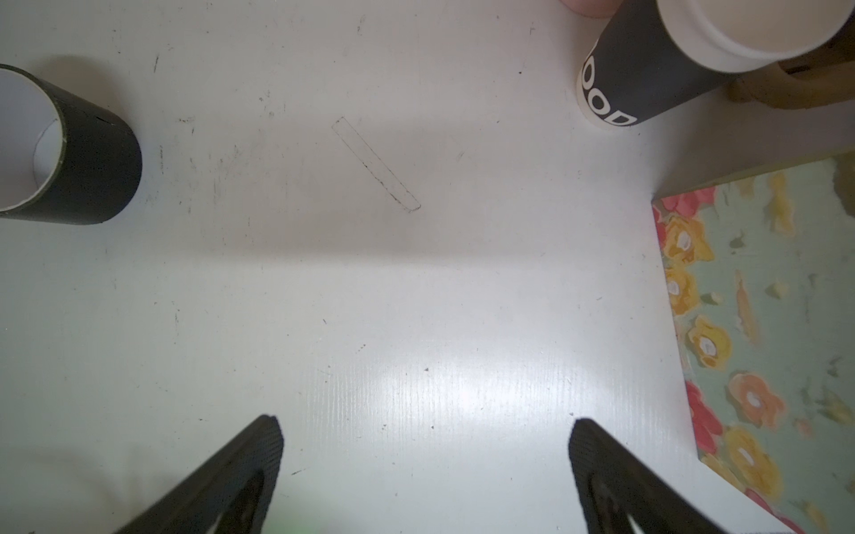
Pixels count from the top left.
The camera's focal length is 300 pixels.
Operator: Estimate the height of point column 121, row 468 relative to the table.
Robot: It's 0.0 centimeters up.
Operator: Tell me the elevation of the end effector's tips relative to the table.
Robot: I'd estimate 14.7 centimeters.
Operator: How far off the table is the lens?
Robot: The camera is at 23.9 centimeters.
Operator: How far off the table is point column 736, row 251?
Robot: It's 6.1 centimeters up.
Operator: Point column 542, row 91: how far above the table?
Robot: Its height is 0.0 centimeters.
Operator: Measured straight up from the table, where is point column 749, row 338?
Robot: It's 6.4 centimeters up.
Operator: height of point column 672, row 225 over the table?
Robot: It's 1.7 centimeters up.
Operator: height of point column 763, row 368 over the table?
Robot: It's 7.0 centimeters up.
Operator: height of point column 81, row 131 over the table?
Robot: It's 4.1 centimeters up.
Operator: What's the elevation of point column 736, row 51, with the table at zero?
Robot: It's 10.8 centimeters up.
